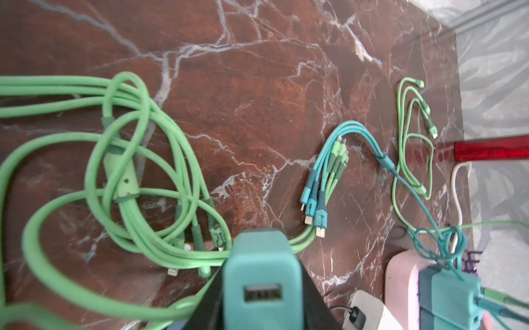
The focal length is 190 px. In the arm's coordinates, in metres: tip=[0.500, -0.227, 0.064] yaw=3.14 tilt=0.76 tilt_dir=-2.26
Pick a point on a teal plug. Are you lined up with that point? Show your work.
Teal plug: at (261, 269)
Where the gripper would land if it went straight down: (230, 247)
Gap right in the image ≈ -0.015 m (as if seen from straight overhead; perspective puts the point's pixel right of the landing spot)
Gap up in the image ≈ 0.012 m (as if seen from straight overhead; perspective puts the point's pixel below the landing spot)
Image right, in the arm's axes = (cos(yaw), sin(yaw)) = (cos(3.14), sin(3.14)) = (-1.000, 0.002)
Image up, in the arm's axes = (-sin(yaw), cos(yaw)) = (-0.002, -1.000)
Move = gap right * image right + gap up * image up = -0.015 * (-1.000, 0.002) + 0.012 * (-0.002, -1.000) = (0.015, -0.012) m
New position = tip + move = (0.500, -0.227) + (0.015, -0.012) = (0.515, -0.239) m
Length of the move = sqrt(0.015^2 + (-0.012)^2) = 0.019 m
Lined up (within 0.02 m)? 0.019 < 0.02, so yes
